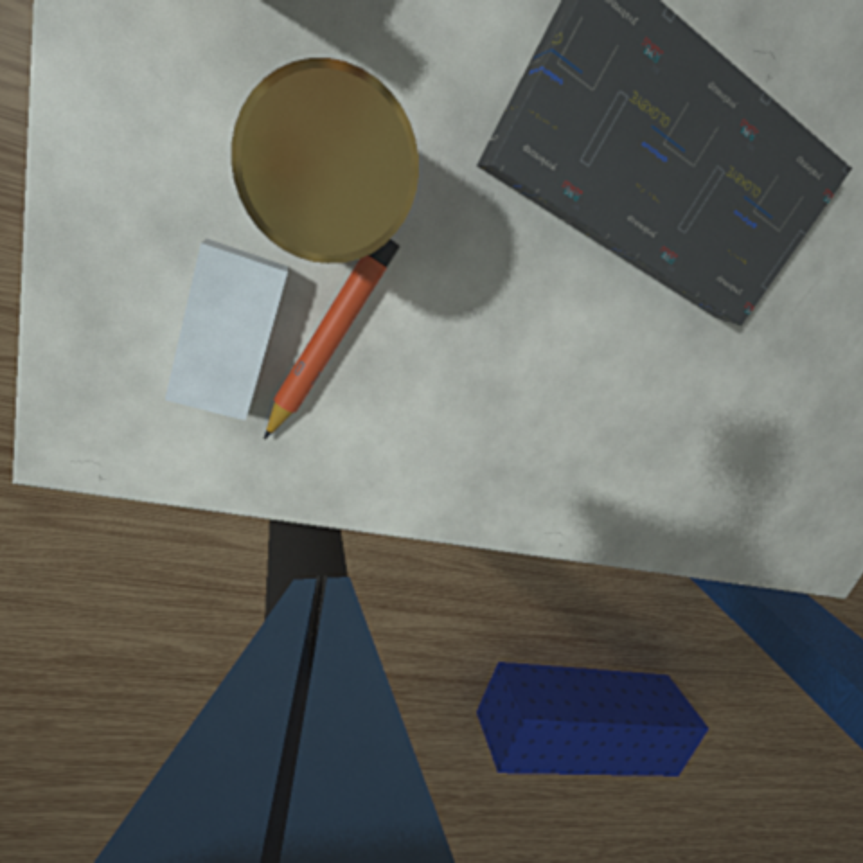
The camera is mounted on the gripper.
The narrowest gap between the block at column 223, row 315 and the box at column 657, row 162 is 4.9 in.
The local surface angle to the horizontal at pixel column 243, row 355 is 0°.
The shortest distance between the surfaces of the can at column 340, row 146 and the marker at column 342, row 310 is 0.4 in.
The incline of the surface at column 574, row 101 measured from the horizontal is 0°.
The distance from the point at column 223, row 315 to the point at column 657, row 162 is 10.3 in.
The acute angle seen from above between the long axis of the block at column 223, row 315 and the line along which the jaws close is 68°.
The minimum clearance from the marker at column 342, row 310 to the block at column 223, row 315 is 0.5 in.
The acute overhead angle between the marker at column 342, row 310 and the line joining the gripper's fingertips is 54°.
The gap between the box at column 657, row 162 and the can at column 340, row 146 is 2.2 in.
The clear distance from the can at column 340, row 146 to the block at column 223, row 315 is 0.7 in.
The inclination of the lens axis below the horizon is 62°.
